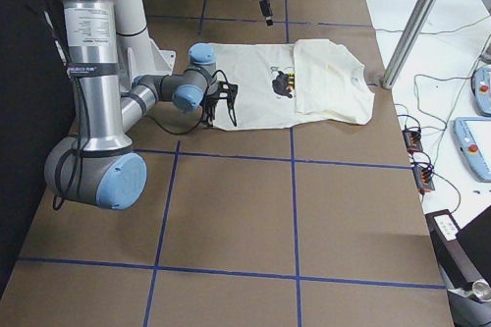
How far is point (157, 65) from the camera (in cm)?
144.6
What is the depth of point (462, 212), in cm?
124.1
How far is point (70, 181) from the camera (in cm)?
70.7
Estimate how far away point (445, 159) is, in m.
1.37
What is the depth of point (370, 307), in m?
0.96
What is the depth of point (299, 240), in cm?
107.0
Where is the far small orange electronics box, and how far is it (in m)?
(411, 137), 1.382 m
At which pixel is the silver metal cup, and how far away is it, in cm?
(481, 288), 107.0 cm
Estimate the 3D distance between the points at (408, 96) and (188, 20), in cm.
104.5
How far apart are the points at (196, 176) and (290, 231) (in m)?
0.35
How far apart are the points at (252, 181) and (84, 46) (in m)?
0.70
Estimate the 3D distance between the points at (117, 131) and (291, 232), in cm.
62.0
